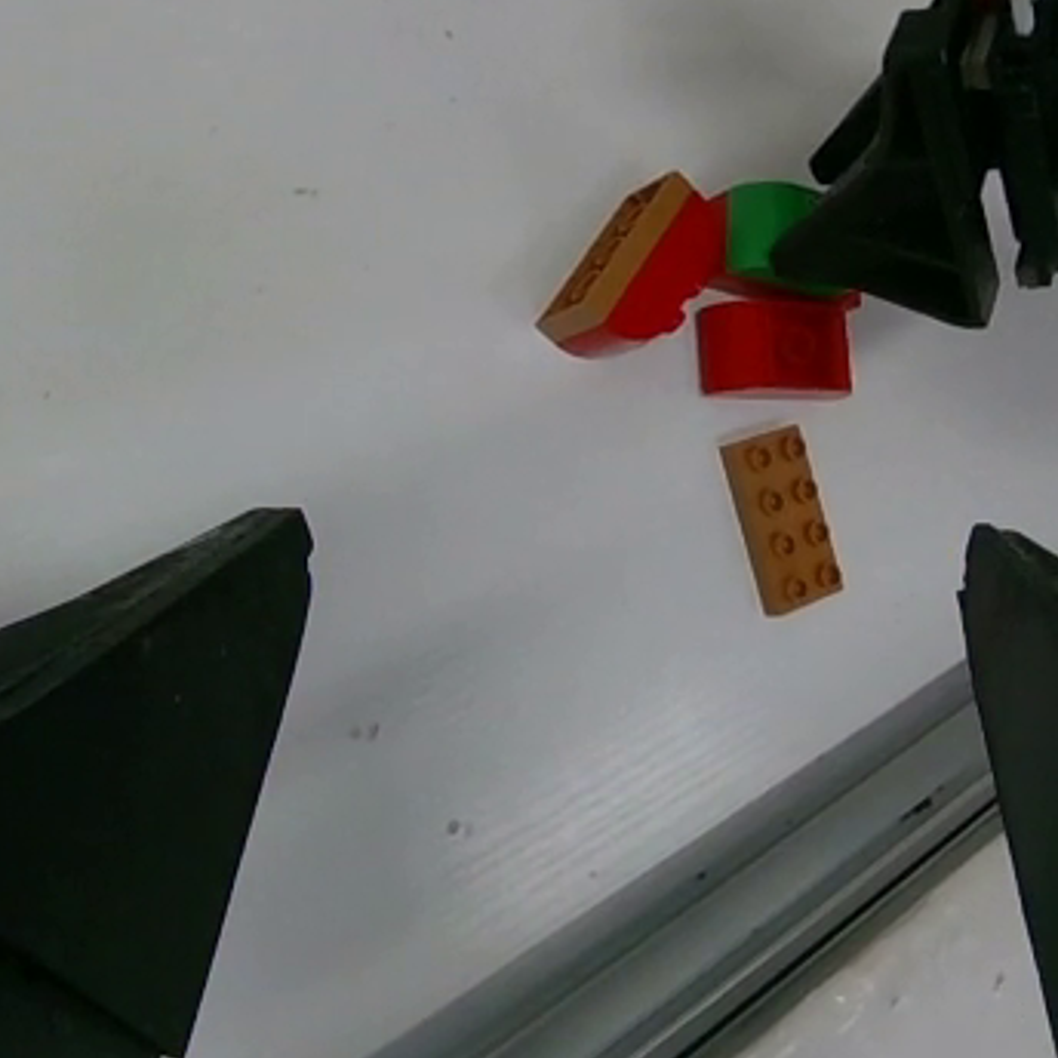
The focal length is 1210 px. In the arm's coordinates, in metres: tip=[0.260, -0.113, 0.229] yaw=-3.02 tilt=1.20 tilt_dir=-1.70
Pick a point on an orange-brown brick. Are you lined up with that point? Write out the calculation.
Orange-brown brick: at (779, 524)
Where the gripper would land if it went straight down: (215, 631)
Offset right in the image ~ 0.188 m
Offset up in the image ~ 0.046 m
Image right, in the arm's axes = (cos(yaw), sin(yaw)) = (cos(-3.02), sin(-3.02)) = (-0.993, -0.121)
Image up, in the arm's axes = (-sin(yaw), cos(yaw)) = (0.121, -0.993)
Move = offset right * image right + offset up * image up = 0.188 * (-0.993, -0.121) + 0.046 * (0.121, -0.993) = (-0.181, -0.068) m
New position = tip + move = (0.260, -0.113) + (-0.181, -0.068) = (0.079, -0.181) m
Length of the move = sqrt((-0.181)**2 + (-0.068)**2) = 0.193 m
Lined up (within 0.02 m)? 0.193 >= 0.02, so no
